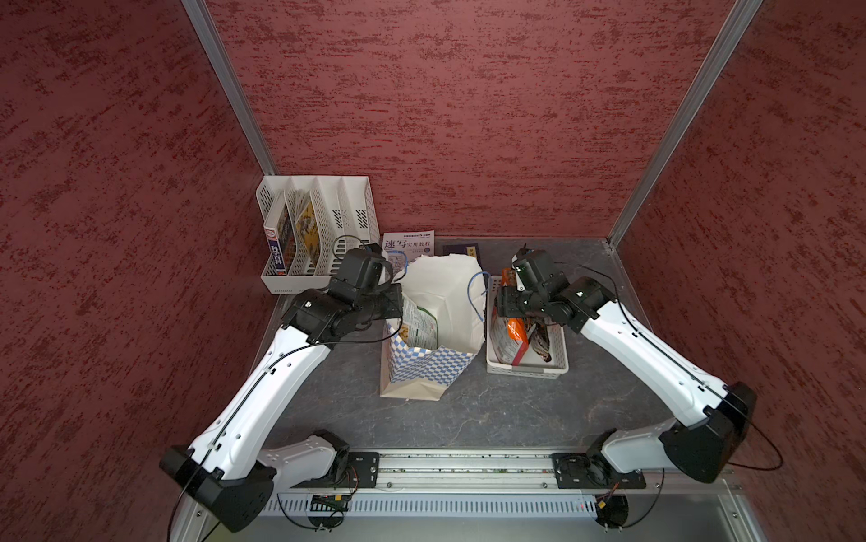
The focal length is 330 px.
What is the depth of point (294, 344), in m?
0.432
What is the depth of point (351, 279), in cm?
50.2
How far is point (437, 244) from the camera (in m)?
1.228
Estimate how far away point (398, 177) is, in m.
1.068
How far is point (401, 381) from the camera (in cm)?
75.2
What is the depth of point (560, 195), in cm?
112.7
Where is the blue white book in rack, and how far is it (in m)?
(278, 228), 0.944 m
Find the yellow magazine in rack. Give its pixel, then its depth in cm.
(306, 223), 100.5 cm
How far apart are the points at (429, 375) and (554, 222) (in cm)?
76.2
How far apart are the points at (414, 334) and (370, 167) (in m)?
0.546
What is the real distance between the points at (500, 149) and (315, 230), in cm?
63.9
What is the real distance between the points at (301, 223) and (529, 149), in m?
0.719
